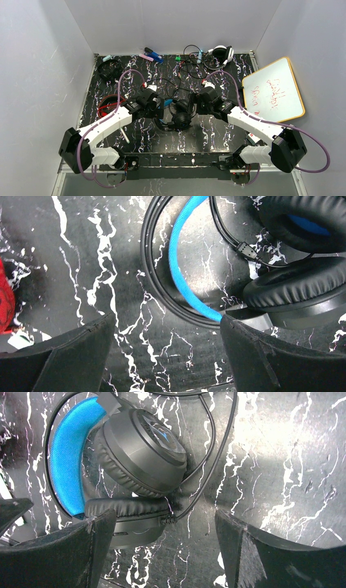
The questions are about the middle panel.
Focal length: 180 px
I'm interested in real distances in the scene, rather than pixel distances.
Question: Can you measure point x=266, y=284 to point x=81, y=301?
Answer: 0.227 m.

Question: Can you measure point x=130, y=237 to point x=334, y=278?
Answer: 0.209 m.

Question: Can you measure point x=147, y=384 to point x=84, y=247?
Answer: 0.219 m.

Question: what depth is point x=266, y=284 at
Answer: 0.193 m.

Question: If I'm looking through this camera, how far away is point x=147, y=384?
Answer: 0.278 m.

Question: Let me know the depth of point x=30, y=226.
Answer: 0.199 m.

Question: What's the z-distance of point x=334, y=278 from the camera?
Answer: 0.154 m.

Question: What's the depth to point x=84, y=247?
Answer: 0.212 m.

